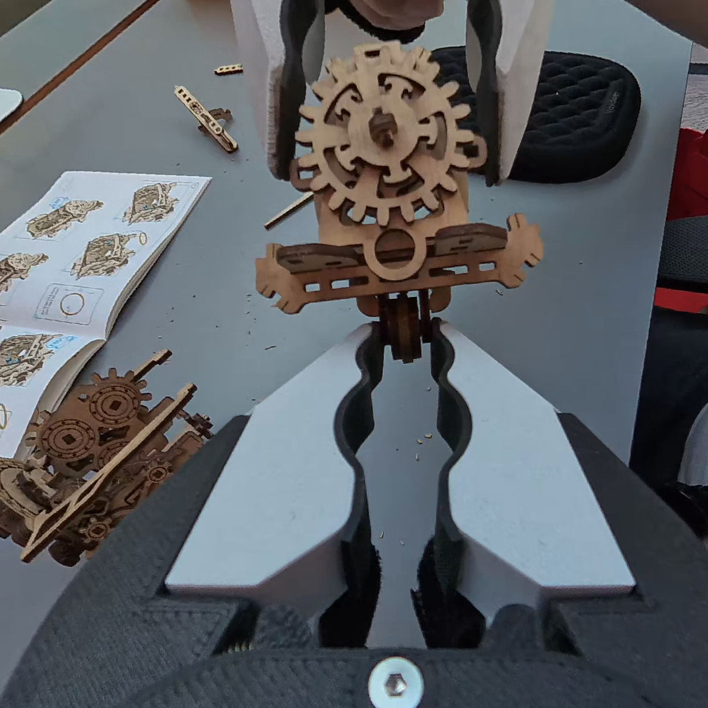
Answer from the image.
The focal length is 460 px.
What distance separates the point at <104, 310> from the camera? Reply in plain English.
The z-distance from the camera to the point at <104, 310> is 31 centimetres.

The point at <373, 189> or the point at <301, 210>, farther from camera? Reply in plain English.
Comparing how far the point at <373, 189> and the point at <301, 210> are from the camera, the farther is the point at <301, 210>.

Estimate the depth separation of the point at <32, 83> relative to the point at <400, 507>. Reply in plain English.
Relative to the point at <400, 507>, the point at <32, 83> is further back by 33 centimetres.

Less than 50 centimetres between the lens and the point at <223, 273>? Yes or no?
Yes

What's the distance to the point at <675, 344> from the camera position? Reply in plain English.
In camera coordinates, the point at <675, 344> has a depth of 35 centimetres.

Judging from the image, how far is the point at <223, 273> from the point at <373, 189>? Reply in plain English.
A straight line from the point at <223, 273> to the point at <373, 189> would be 22 centimetres long.

